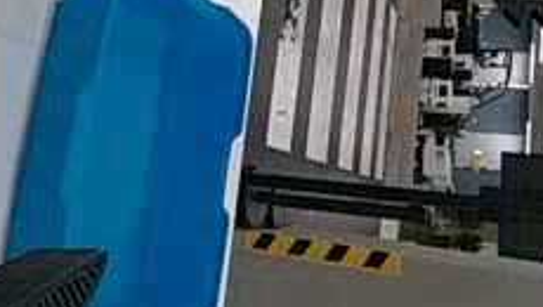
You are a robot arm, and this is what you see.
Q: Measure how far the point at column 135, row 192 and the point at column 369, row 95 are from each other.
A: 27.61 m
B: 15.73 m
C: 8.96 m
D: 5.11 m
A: D
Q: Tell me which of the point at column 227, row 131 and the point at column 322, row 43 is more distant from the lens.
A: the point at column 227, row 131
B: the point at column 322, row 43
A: B
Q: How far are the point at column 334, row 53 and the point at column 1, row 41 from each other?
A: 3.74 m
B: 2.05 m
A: A
